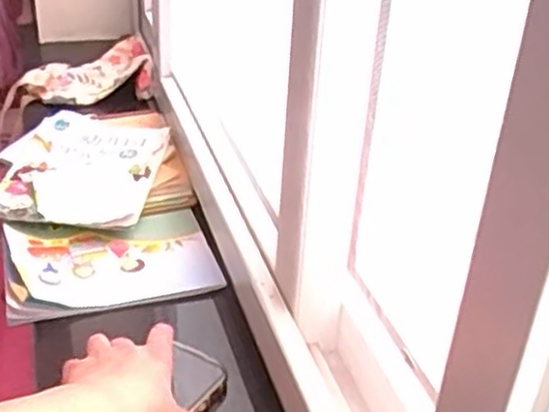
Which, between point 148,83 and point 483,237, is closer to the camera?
point 483,237

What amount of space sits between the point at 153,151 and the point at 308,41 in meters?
0.441

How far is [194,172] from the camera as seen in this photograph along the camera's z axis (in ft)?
2.923

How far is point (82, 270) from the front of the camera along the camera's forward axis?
75.1cm

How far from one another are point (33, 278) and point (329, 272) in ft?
0.979

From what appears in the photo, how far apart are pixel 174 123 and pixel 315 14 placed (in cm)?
49.3

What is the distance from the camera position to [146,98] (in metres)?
1.114

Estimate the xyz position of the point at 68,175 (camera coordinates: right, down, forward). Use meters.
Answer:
(-0.240, -0.035, 0.856)

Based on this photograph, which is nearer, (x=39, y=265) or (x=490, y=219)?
(x=490, y=219)

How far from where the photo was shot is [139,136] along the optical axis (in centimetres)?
92.7

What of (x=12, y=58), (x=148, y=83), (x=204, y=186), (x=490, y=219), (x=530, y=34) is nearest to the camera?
(x=530, y=34)

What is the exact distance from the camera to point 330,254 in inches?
24.07

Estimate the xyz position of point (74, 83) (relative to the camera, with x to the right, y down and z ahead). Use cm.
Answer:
(-30.7, -18.8, 113.4)

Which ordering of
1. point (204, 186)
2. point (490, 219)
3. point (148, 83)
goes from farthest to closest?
point (148, 83), point (204, 186), point (490, 219)

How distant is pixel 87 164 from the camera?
87.4 cm

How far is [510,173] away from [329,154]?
0.305 metres

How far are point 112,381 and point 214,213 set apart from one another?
36.3 centimetres

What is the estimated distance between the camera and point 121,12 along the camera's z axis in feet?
4.423

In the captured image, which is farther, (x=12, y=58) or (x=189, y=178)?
(x=12, y=58)

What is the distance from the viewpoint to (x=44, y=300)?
2.251ft

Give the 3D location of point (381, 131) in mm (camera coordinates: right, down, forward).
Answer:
(85, -60, 594)

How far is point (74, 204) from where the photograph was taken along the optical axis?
2.676ft

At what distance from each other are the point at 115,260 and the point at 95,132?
0.232 metres
